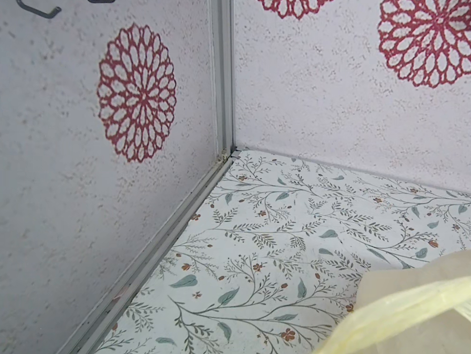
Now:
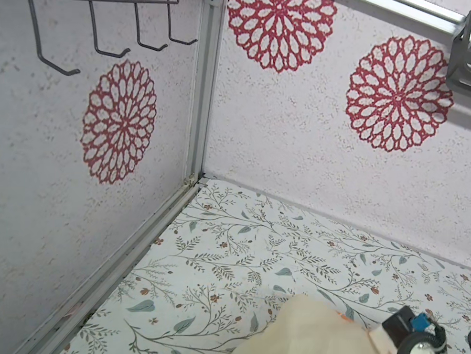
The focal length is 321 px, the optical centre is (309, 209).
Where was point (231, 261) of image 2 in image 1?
[271, 228]
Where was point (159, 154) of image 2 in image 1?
[187, 129]
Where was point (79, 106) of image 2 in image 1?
[90, 78]
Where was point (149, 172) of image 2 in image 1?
[179, 149]
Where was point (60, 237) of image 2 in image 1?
[97, 219]
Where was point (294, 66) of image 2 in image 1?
[314, 7]
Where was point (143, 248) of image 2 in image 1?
[182, 226]
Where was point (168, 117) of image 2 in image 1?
[190, 89]
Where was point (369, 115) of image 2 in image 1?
[406, 47]
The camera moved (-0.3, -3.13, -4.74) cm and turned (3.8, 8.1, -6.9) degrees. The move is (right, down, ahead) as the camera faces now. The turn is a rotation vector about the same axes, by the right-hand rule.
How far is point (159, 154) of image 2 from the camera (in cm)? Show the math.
In image 1: (187, 129)
Lens distortion: small, but non-square pixels can throw off triangulation
Estimated depth: about 56.7 cm
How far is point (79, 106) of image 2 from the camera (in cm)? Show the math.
In image 1: (90, 78)
Lens distortion: small, but non-square pixels can throw off triangulation
Estimated depth: about 36.3 cm
